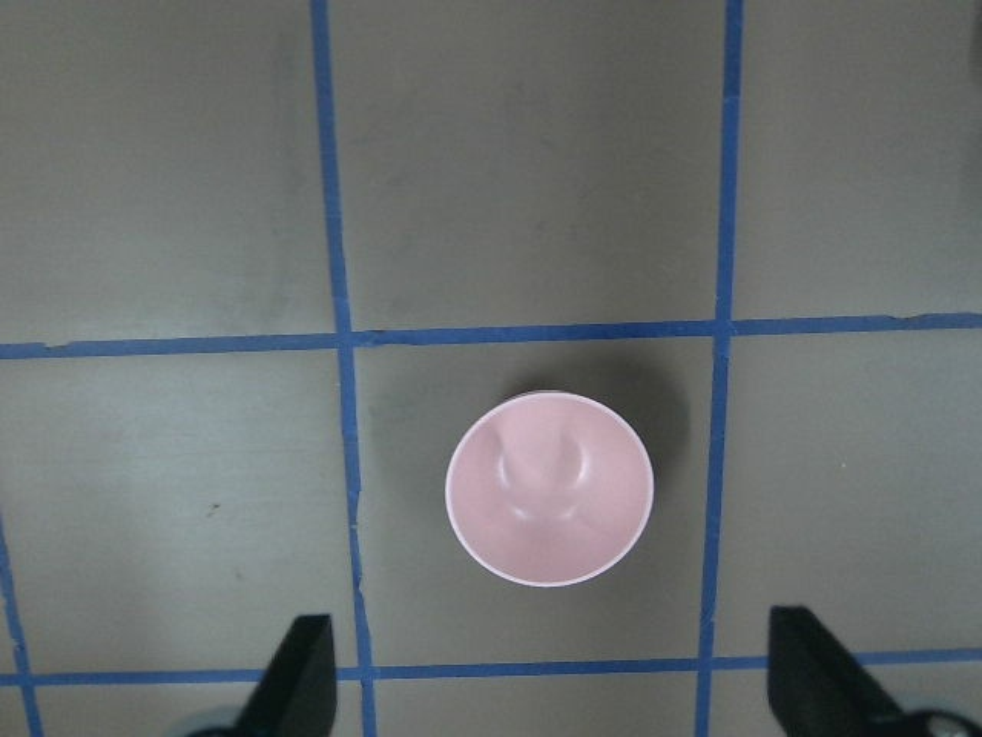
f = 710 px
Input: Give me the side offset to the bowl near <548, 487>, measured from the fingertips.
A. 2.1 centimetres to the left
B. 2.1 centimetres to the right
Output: B.
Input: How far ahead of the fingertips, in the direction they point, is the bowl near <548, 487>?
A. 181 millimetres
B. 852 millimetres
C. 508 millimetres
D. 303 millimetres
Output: D.
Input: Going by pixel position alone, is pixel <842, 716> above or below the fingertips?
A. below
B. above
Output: A.
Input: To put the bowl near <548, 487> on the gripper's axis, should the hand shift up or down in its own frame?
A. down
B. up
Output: A.
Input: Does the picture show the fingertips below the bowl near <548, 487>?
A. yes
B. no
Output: A.
